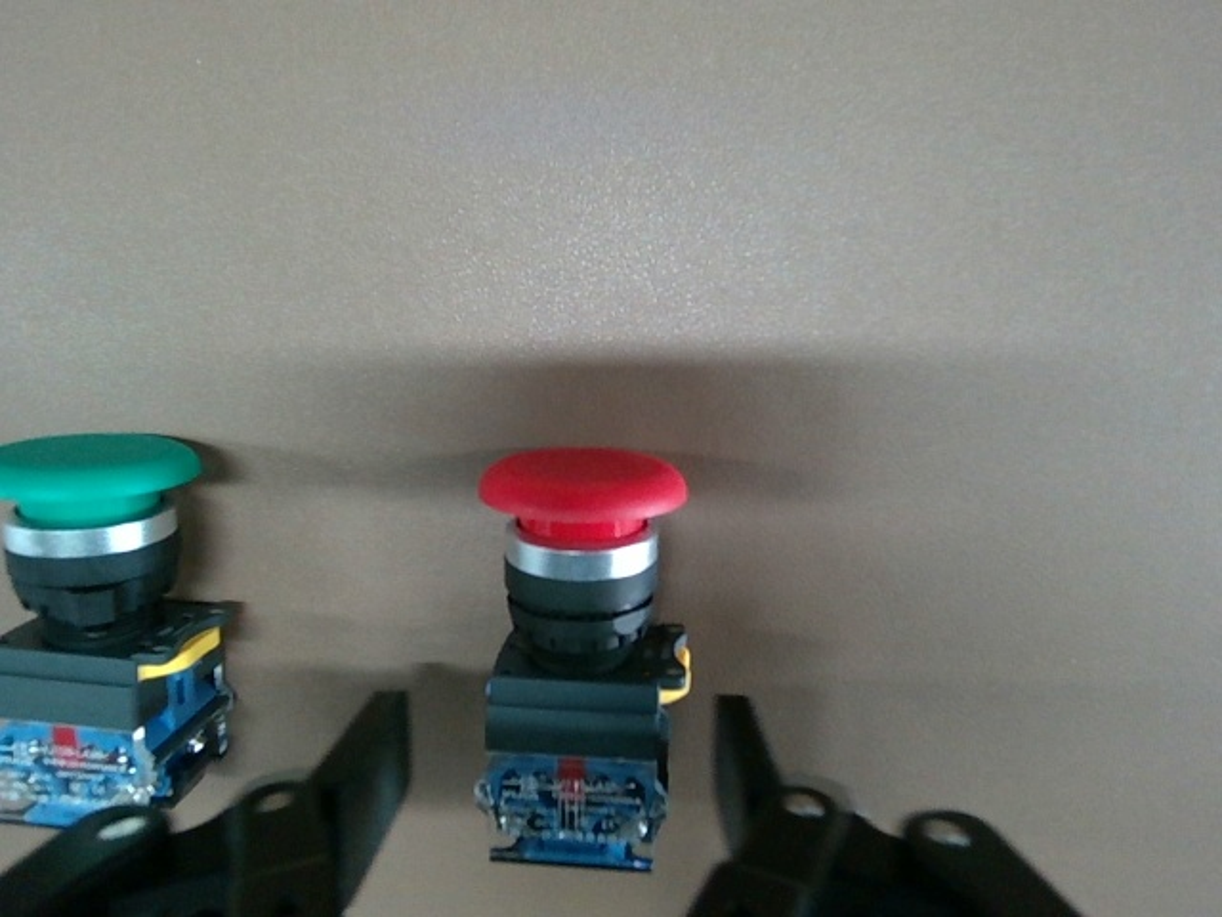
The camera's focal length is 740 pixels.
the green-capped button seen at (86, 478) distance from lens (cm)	14
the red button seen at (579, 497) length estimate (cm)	4
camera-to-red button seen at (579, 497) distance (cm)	13
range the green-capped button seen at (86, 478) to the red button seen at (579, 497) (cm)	9
